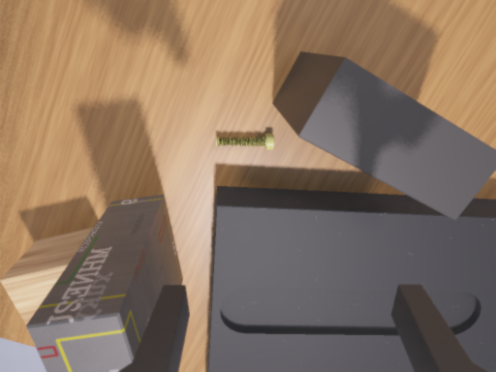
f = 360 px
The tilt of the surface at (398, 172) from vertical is 90°.
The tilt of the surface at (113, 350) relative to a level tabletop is 0°.
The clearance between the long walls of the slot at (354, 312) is 0.04 m.
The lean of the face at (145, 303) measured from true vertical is 0°.
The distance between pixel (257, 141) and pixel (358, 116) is 0.08 m.
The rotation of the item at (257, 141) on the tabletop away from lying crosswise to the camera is 1°.
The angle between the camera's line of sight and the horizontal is 68°.
